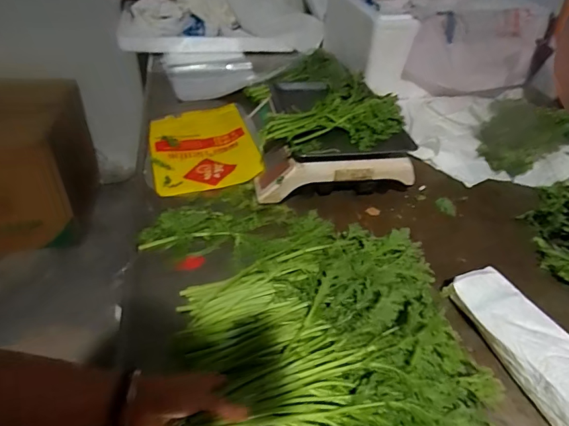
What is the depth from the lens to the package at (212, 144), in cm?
97.4
